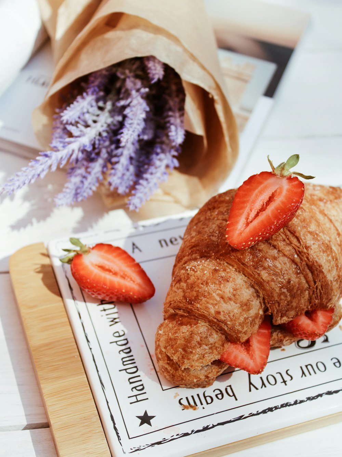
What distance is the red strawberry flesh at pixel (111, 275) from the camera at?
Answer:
Maybe 0.35 metres.
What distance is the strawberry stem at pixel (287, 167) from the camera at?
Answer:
Maybe 0.31 metres.
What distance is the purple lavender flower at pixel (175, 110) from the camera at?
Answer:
Maybe 0.41 metres.
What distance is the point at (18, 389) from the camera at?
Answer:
Maybe 0.33 metres.
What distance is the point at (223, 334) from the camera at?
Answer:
Maybe 0.31 metres.
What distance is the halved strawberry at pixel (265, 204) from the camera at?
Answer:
Maybe 0.31 metres.
